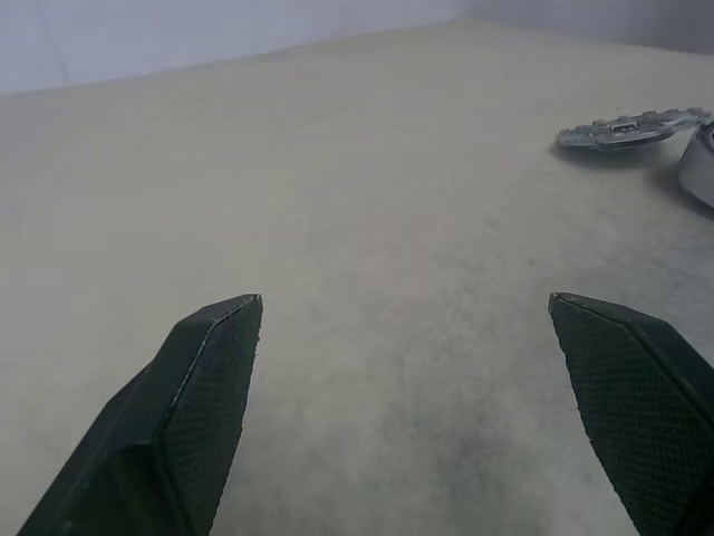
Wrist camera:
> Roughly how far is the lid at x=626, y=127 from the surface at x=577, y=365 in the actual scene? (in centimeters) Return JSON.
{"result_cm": 29.4}
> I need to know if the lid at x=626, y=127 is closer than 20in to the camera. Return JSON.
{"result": true}
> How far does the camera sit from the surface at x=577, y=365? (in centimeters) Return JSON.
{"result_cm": 9.1}
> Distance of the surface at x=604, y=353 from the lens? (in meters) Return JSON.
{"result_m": 0.081}
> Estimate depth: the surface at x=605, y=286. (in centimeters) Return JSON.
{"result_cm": 22.5}
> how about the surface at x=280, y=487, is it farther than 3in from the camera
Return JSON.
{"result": true}
